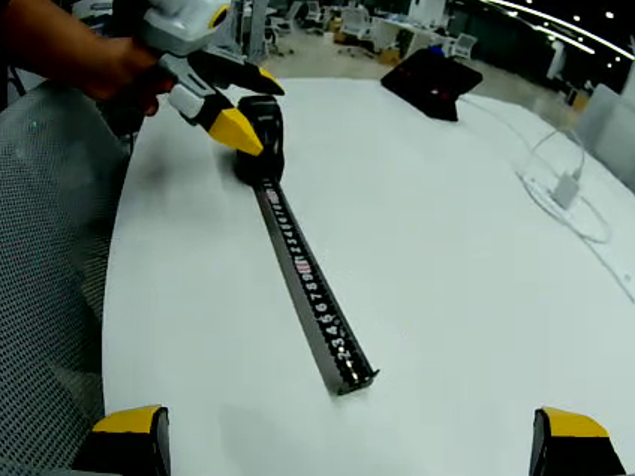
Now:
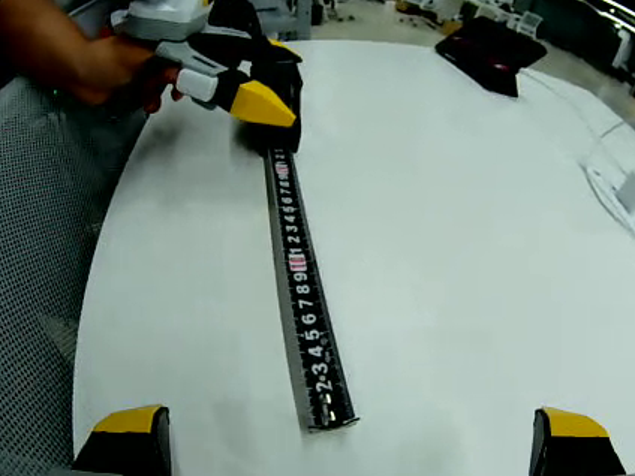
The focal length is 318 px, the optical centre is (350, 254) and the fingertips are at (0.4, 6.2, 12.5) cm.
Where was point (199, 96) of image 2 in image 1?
[186, 112]
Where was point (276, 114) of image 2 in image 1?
[245, 142]
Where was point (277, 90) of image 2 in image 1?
[251, 119]
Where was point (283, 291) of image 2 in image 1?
[295, 290]
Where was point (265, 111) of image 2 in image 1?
[238, 138]
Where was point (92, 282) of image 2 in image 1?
[108, 295]
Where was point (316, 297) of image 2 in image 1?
[324, 291]
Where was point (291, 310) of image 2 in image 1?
[306, 303]
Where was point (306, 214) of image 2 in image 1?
[300, 230]
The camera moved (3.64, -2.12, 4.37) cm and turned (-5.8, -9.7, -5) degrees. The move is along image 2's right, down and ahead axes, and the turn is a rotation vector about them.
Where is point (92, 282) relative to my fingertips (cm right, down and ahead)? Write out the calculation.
Match in image 1: (108, 295)
Lens distortion: too large to triangulate
Depth ≈ 18.2 cm
Right of the camera ≈ -19.7 cm
Down from the camera ≈ 2.1 cm
Offset = (right, down, depth) - fingertips = (-19.7, 2.1, 18.2) - (0.4, 6.2, 12.5) = (-20.1, -4.1, 5.7) cm
Between the fingers? no
